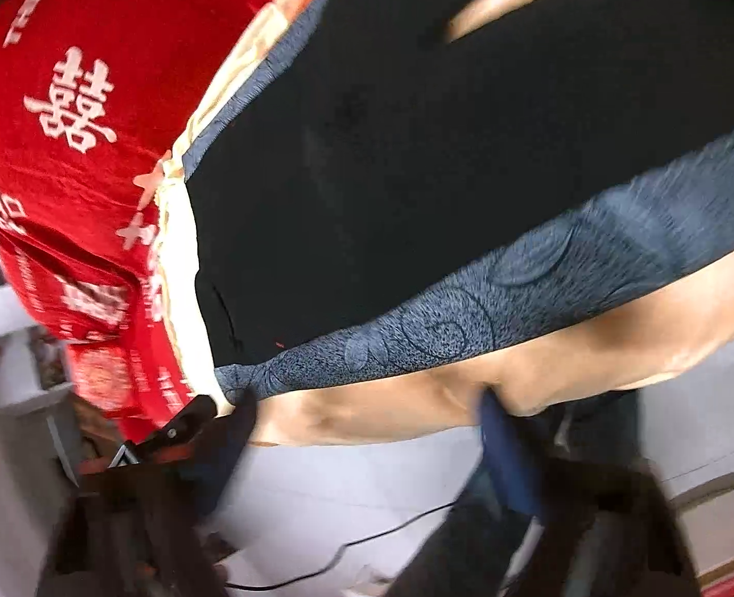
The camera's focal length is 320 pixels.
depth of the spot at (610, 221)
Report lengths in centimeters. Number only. 10.7
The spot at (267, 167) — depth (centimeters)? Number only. 26.1
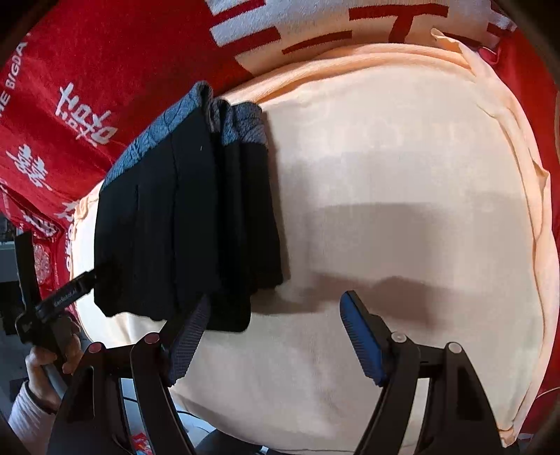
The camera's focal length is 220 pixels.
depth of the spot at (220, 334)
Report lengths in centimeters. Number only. 19.9
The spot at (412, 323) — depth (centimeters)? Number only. 12.9
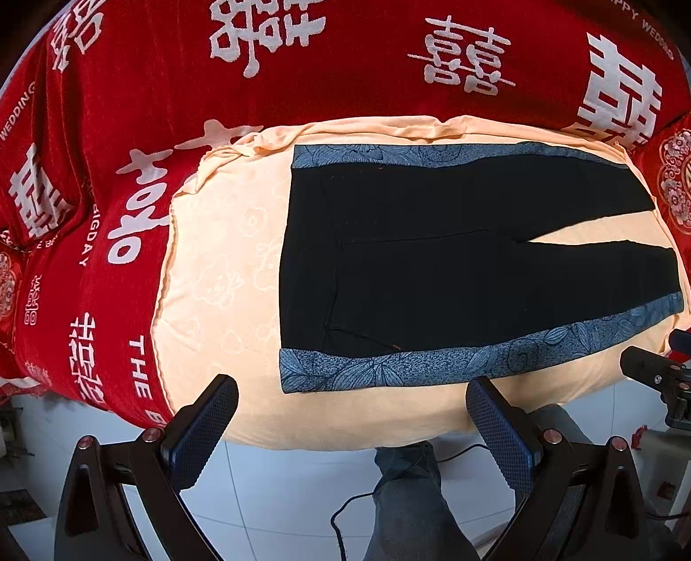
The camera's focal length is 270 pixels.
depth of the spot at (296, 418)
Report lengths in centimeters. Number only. 30.3
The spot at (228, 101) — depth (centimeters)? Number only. 37.7
